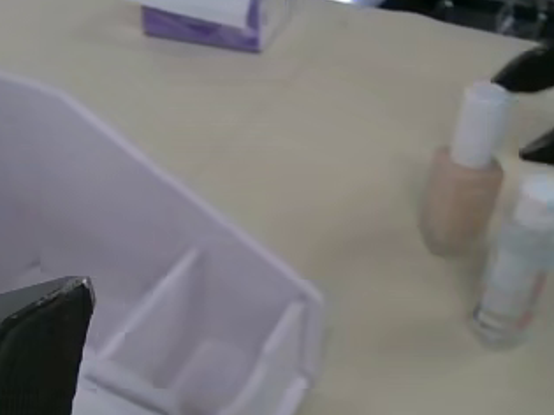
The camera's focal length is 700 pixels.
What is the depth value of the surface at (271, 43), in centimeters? 67 centimeters
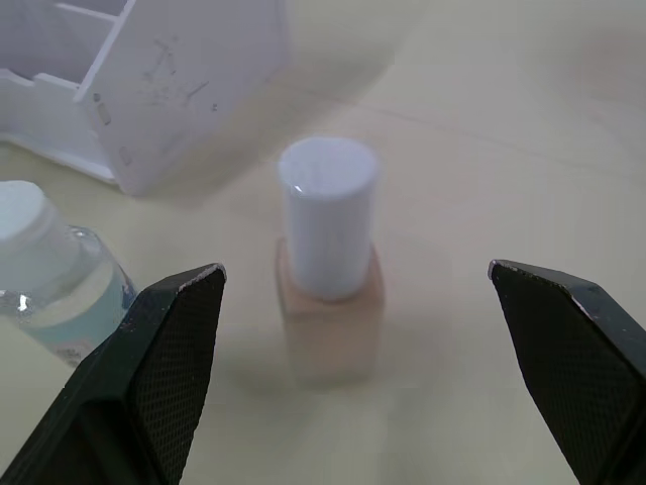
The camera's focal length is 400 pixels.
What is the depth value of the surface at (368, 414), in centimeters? 16 centimeters
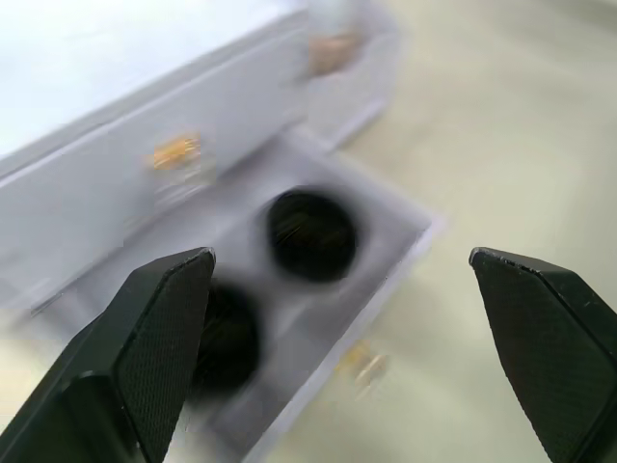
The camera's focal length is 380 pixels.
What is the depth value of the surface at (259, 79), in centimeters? 16 centimeters
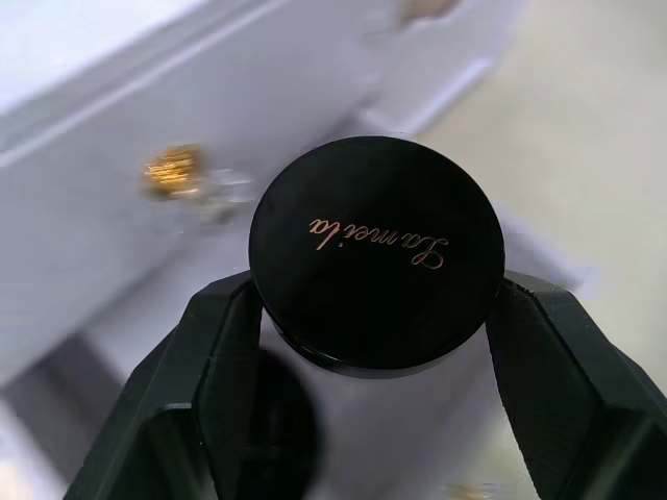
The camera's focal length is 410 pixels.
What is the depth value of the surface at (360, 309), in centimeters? 8 centimeters
